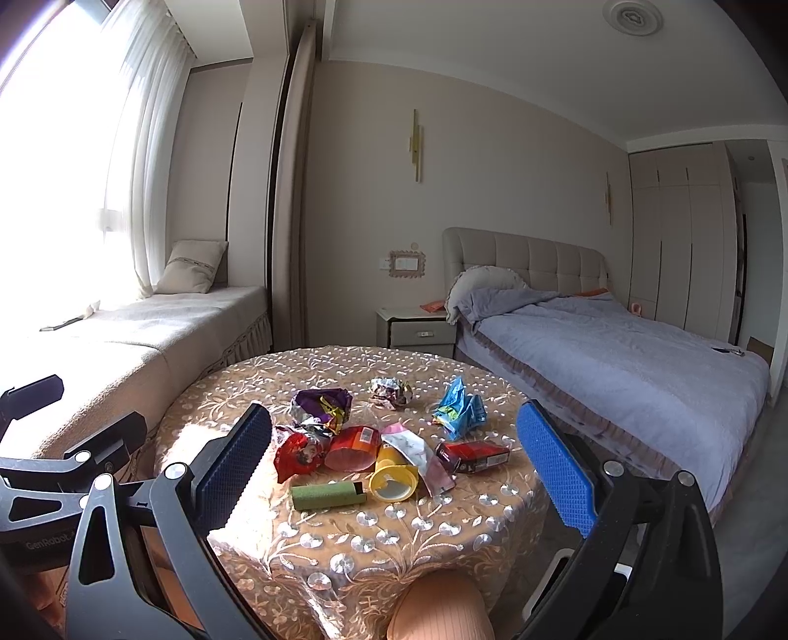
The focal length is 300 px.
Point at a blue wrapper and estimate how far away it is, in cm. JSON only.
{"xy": [458, 409], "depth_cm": 46.4}
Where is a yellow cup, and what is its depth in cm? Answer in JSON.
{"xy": [394, 479], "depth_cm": 32.0}
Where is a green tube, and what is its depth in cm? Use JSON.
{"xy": [327, 496], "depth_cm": 30.1}
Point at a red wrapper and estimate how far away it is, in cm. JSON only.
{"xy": [297, 453], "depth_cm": 35.0}
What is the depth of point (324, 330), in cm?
214.8
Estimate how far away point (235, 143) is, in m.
1.397
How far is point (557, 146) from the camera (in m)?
2.248
